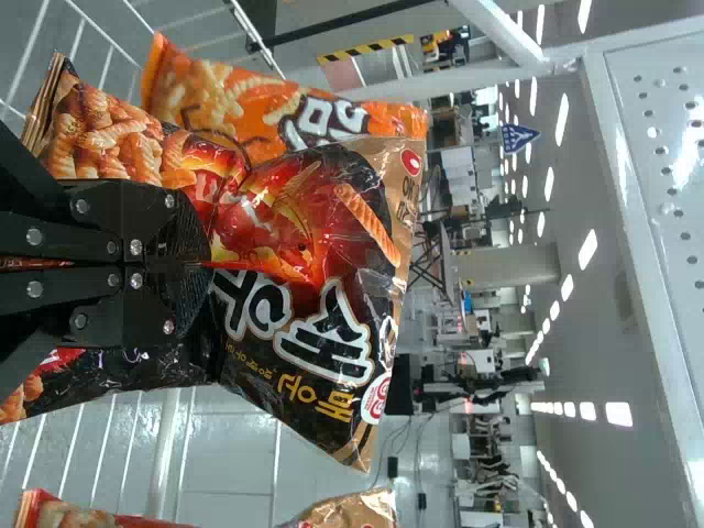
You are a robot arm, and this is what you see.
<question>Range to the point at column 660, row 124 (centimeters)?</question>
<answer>30.0 centimeters.</answer>
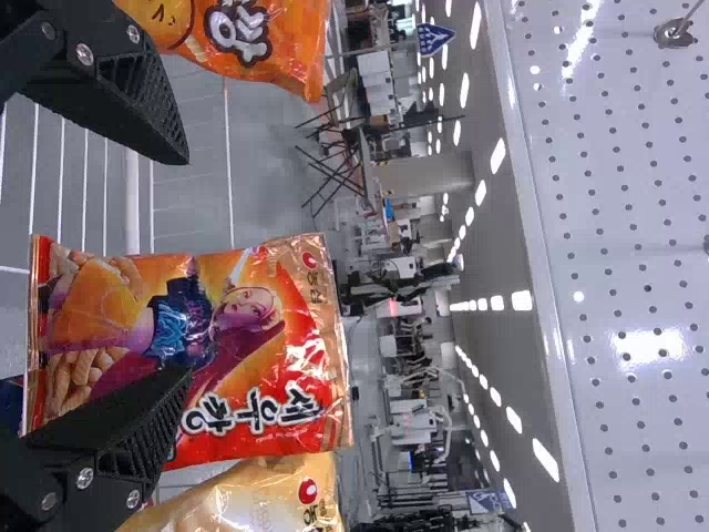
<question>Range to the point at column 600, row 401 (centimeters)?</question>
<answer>31.3 centimeters.</answer>
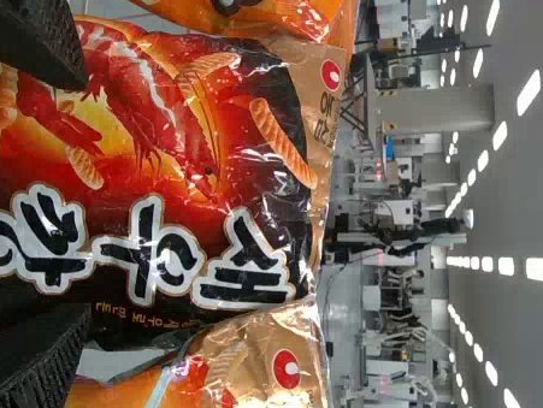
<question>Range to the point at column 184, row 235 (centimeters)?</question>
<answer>20.0 centimeters.</answer>
